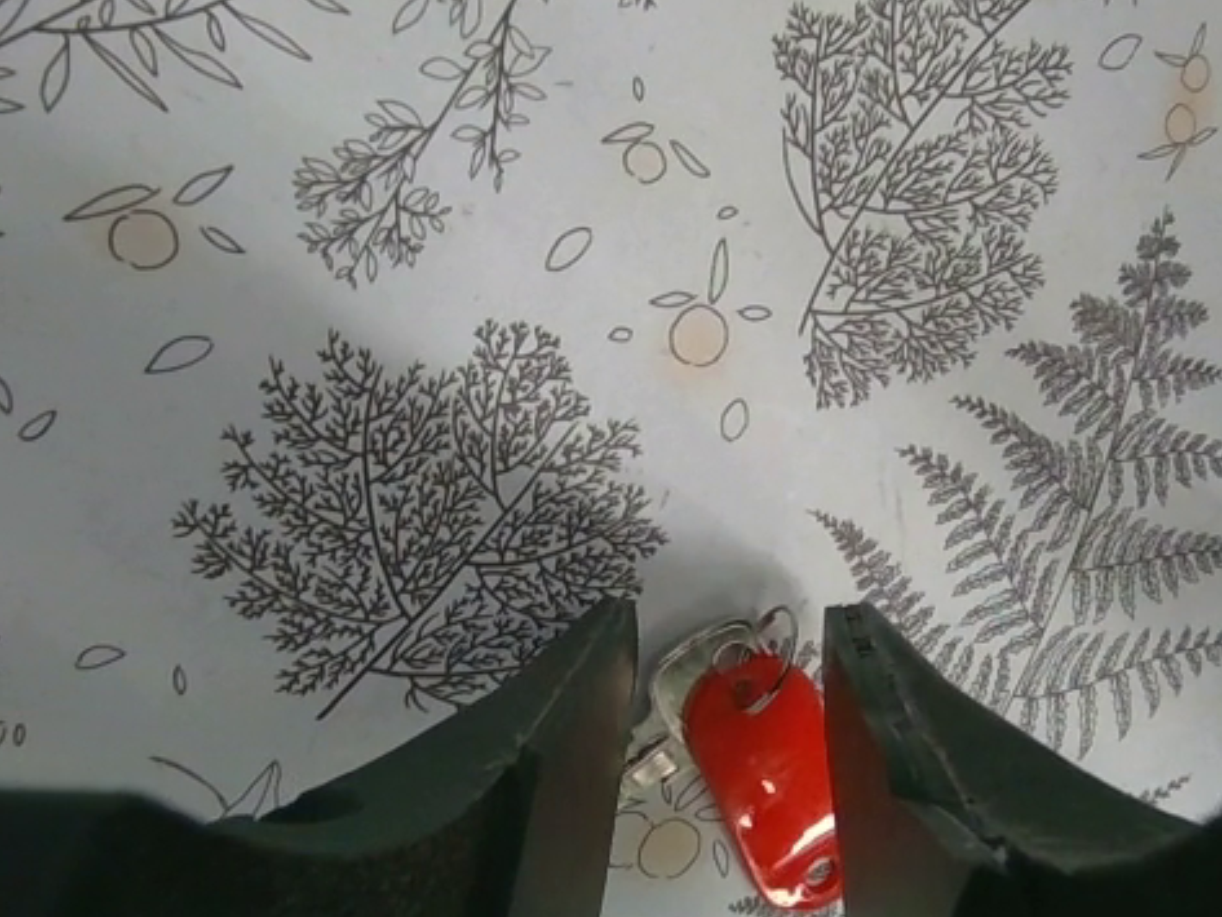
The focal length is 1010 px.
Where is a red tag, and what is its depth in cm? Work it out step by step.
Position in the image: (755, 740)
Edge pixels: (746, 658), (773, 902)
Size in the image = sqrt((773 - 746)**2 + (902 - 658)**2) = 245 px
Real size ~ 4.1 cm
Depth = focal length * real size / size in the image = 1010 * 4.1 / 245 = 16.9 cm
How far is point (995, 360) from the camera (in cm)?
16.8
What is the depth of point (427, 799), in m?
0.07
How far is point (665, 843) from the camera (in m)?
0.16
